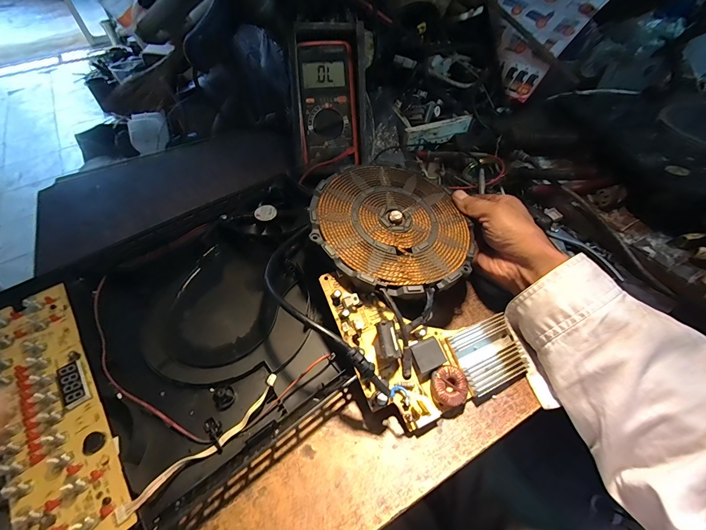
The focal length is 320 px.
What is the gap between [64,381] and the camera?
0.287 m

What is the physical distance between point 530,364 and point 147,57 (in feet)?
7.763

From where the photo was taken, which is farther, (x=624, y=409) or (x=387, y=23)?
(x=387, y=23)

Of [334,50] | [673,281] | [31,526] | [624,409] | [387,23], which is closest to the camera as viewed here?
[31,526]

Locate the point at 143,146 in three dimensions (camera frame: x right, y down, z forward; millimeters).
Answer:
(-1105, -623, 1700)

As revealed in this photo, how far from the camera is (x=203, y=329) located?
0.348m

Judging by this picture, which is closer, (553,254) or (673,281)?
(553,254)

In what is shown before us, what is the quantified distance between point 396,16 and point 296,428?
0.672 metres

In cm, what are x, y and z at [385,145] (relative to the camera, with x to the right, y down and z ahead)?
(5.7, -21.0, 56.7)

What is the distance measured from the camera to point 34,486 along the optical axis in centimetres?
24.7

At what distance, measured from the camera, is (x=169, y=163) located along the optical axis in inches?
21.81

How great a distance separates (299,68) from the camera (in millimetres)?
466

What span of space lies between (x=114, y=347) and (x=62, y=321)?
56 millimetres

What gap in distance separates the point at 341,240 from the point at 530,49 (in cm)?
55.7

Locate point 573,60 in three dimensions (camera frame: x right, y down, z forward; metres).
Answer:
(0.420, -0.388, 0.614)

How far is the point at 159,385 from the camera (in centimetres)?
30.9

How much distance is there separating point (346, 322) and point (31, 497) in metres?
0.271

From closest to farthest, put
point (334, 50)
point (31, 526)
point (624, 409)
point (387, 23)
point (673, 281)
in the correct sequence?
point (31, 526) → point (624, 409) → point (673, 281) → point (334, 50) → point (387, 23)

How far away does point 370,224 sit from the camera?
1.138ft

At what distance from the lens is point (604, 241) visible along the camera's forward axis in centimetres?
43.2

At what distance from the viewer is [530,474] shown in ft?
3.105

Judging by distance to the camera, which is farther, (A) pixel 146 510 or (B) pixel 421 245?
(B) pixel 421 245

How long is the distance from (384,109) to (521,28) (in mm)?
284
